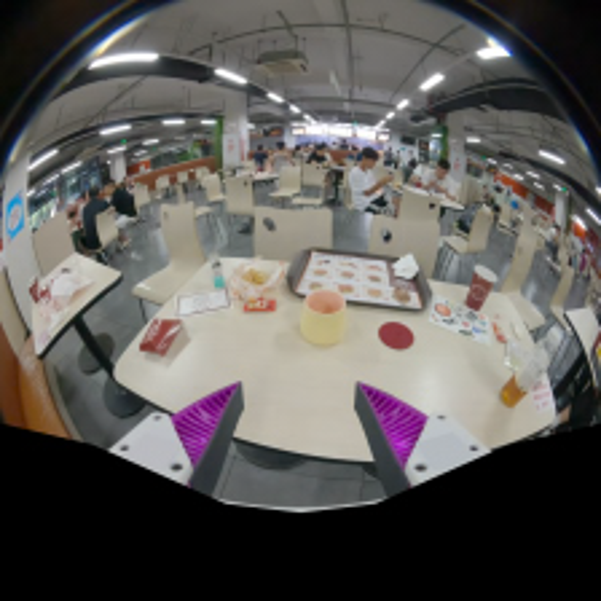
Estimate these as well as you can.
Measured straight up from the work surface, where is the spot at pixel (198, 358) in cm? around 0.0 centimeters
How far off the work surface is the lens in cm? around 38.7 centimeters
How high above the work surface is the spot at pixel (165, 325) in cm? around 4.2 centimeters
